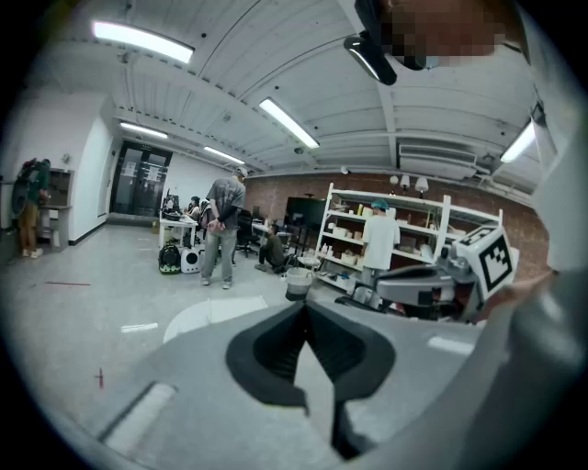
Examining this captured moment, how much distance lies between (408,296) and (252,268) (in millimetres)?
2769

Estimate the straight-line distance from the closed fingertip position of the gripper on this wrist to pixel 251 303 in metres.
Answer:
0.576

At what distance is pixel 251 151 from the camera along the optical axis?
3556 millimetres

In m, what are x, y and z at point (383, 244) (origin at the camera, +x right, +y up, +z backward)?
(1.038, -0.141, -1.560)

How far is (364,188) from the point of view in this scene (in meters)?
2.861

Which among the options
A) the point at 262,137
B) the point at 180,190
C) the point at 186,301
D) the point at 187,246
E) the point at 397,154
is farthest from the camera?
the point at 180,190

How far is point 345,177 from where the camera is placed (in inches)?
122.43

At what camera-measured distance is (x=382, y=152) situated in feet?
7.680

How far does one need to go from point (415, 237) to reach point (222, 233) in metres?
3.097

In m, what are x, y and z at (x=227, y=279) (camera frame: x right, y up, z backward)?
(-0.990, -0.638, -1.732)

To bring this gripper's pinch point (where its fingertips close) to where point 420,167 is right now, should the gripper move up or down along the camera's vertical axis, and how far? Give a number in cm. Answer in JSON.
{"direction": "up", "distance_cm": 121.3}

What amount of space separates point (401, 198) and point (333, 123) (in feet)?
5.469

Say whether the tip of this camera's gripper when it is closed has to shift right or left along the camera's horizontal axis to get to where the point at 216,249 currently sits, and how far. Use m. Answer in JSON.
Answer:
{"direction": "left", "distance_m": 1.114}

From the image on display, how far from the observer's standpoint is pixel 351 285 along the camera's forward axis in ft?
7.037

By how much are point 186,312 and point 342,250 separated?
2.805 metres

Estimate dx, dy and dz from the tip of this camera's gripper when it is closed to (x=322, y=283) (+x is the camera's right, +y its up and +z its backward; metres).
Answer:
(0.433, -0.923, -2.487)

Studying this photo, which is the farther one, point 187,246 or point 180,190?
point 180,190

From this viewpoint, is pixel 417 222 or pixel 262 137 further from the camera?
pixel 262 137

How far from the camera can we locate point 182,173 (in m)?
3.562

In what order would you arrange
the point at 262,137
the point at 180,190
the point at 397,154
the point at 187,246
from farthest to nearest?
the point at 180,190 > the point at 262,137 > the point at 397,154 > the point at 187,246

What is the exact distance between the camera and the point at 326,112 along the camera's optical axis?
1728mm

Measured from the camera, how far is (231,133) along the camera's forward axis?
266.2 centimetres

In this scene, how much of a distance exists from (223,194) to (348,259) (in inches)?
84.89

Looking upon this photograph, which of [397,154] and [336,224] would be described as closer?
[397,154]

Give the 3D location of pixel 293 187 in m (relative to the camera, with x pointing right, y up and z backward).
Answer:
(-0.171, 1.337, -3.937)

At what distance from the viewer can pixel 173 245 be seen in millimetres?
1645

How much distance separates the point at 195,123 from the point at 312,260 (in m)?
3.929
